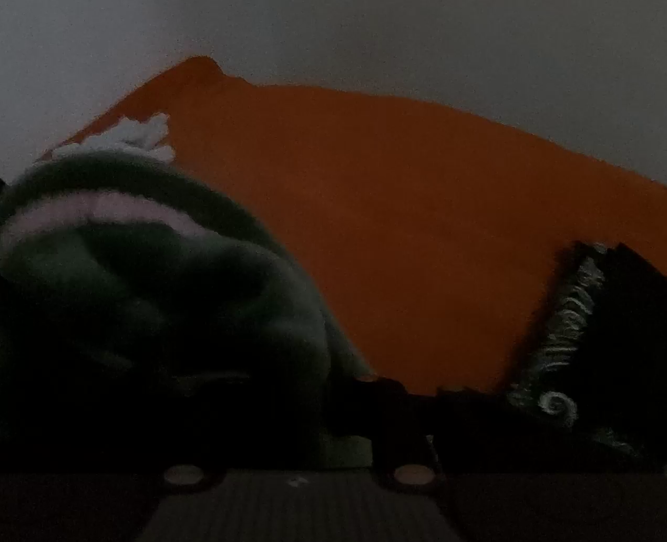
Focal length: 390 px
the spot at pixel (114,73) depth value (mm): 730
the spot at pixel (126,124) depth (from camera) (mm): 617
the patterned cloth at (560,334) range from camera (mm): 223
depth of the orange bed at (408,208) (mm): 349
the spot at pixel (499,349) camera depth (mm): 225
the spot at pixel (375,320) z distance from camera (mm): 256
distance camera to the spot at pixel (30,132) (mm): 624
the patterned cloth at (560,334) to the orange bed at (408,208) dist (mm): 178
